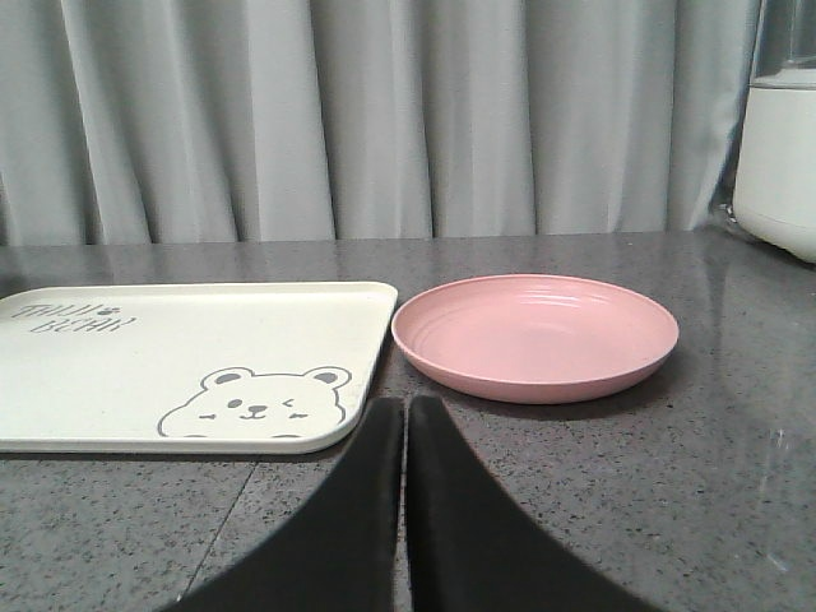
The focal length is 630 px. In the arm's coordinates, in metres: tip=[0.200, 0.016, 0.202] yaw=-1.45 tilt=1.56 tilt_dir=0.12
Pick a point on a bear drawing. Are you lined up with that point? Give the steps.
Bear drawing: at (239, 402)
Going straight down, the gripper lands: below the picture
Offset right in the picture ≈ -0.115 m
Offset up in the picture ≈ 0.256 m
Picture right, in the arm's axes = (cos(yaw), sin(yaw)) = (cos(-1.45), sin(-1.45)) = (0.121, -0.993)
Picture up, in the arm's axes = (-sin(yaw), cos(yaw)) = (0.993, 0.121)
Move = offset right × picture right + offset up × picture up = -0.115 × (0.121, -0.993) + 0.256 × (0.993, 0.121) = (0.240, 0.145) m
New position = tip + move = (0.200, 0.016) + (0.240, 0.145) = (0.440, 0.161) m
Distance to move = √(0.240² + 0.145²) = 0.280 m
Lined up (within 0.02 m)? 0.280 ≥ 0.02, so no
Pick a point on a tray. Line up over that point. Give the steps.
Tray: at (137, 369)
Going straight down, the gripper lands: below the picture
Offset right in the picture ≈ -0.205 m
Offset up in the picture ≈ 0.316 m
Picture right, in the arm's axes = (cos(yaw), sin(yaw)) = (cos(-1.45), sin(-1.45)) = (0.121, -0.993)
Picture up, in the arm's axes = (-sin(yaw), cos(yaw)) = (0.993, 0.121)
Move = offset right × picture right + offset up × picture up = -0.205 × (0.121, -0.993) + 0.316 × (0.993, 0.121) = (0.289, 0.242) m
New position = tip + move = (0.200, 0.016) + (0.289, 0.242) = (0.489, 0.258) m
Distance to move = √(0.289² + 0.242²) = 0.377 m
Lined up already (within 0.02 m)? 0.377 ≥ 0.02, so no
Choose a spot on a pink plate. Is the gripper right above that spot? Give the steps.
Pink plate: at (523, 338)
Going straight down, the gripper lands: below the picture
Offset right in the picture ≈ 0.084 m
Offset up in the picture ≈ 0.328 m
Picture right, in the arm's axes = (cos(yaw), sin(yaw)) = (cos(-1.45), sin(-1.45)) = (0.121, -0.993)
Picture up, in the arm's axes = (-sin(yaw), cos(yaw)) = (0.993, 0.121)
Move = offset right × picture right + offset up × picture up = 0.084 × (0.121, -0.993) + 0.328 × (0.993, 0.121) = (0.336, -0.044) m
New position = tip + move = (0.200, 0.016) + (0.336, -0.044) = (0.536, -0.028) m
Distance to move = √(0.336² + (-0.044)²) = 0.339 m
Lined up (within 0.02 m)? 0.339 ≥ 0.02, so no
